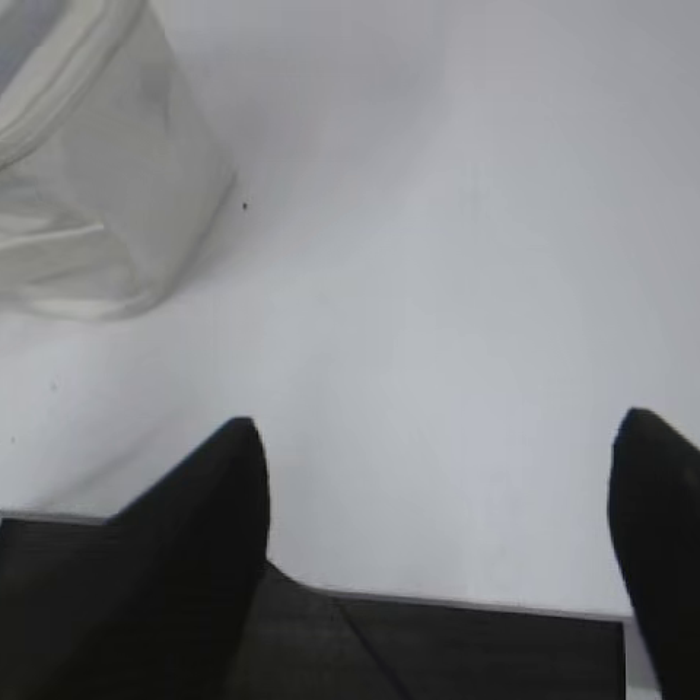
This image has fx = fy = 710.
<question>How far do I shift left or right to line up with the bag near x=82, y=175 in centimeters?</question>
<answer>left 16cm</answer>
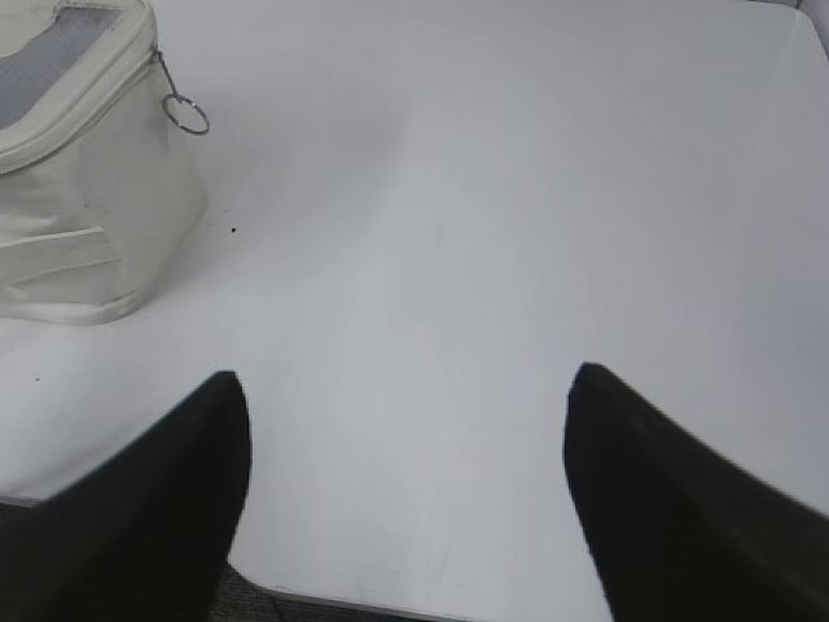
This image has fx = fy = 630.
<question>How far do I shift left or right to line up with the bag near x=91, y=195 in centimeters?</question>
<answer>left 16cm</answer>
